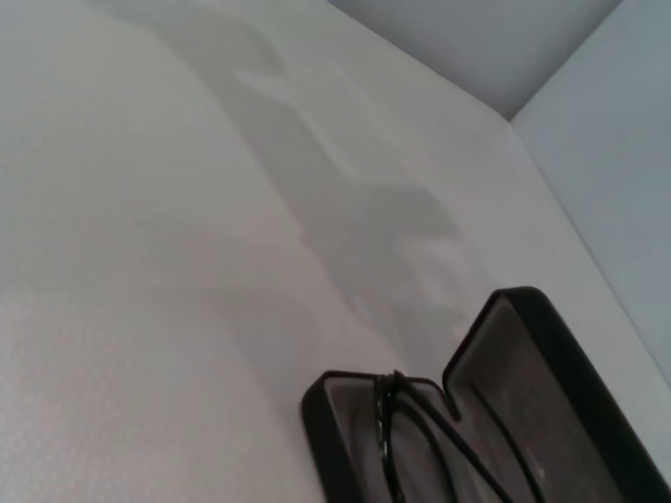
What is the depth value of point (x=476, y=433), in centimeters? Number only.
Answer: 22.6
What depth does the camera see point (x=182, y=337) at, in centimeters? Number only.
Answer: 19.6
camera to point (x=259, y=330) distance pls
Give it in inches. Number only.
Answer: 8.6
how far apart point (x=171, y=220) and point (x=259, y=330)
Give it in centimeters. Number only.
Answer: 5.1
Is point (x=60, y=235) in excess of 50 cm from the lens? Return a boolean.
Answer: false
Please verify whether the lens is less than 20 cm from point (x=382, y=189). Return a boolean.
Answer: false
